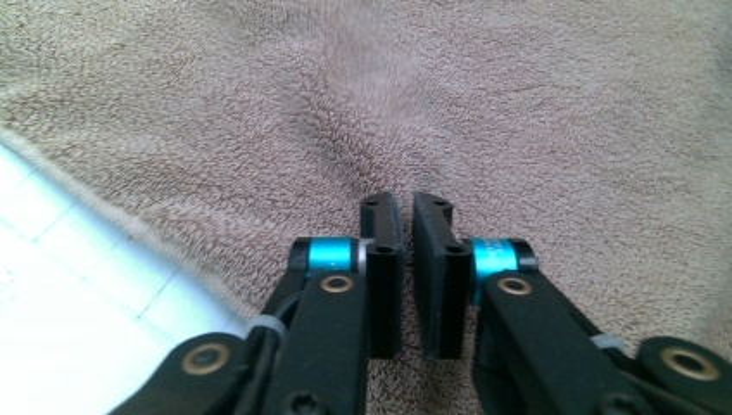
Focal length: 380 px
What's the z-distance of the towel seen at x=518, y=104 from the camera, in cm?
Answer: 15
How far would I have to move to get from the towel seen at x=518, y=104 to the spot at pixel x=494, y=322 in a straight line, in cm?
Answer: 11
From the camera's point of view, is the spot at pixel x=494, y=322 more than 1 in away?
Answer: Yes
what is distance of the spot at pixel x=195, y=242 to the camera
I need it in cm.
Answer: 10
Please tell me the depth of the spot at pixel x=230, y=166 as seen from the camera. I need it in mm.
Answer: 115
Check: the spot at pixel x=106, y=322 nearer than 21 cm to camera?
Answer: Yes
